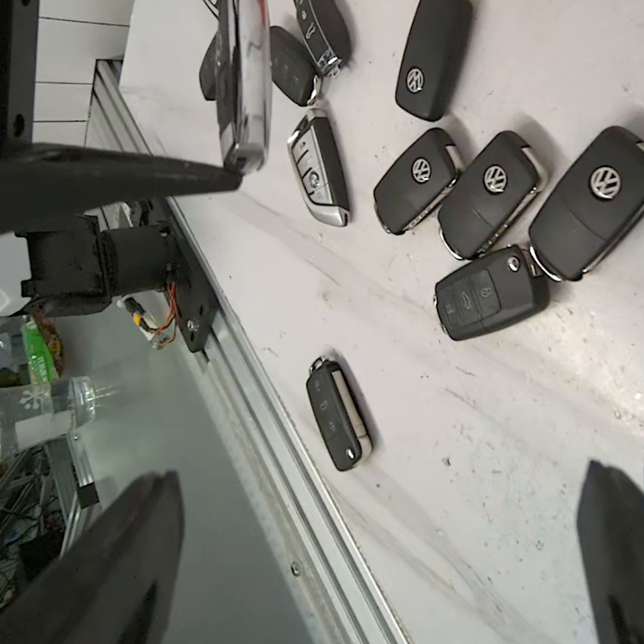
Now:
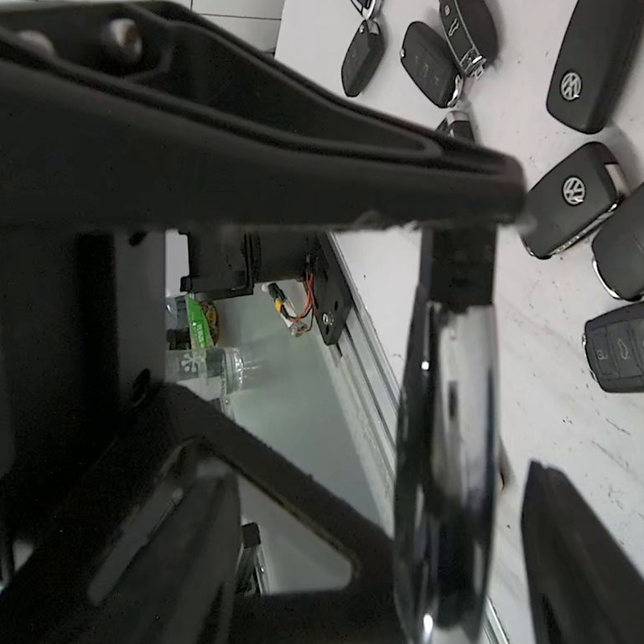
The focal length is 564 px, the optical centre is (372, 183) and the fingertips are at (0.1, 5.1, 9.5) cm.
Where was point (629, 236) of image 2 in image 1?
[466, 204]
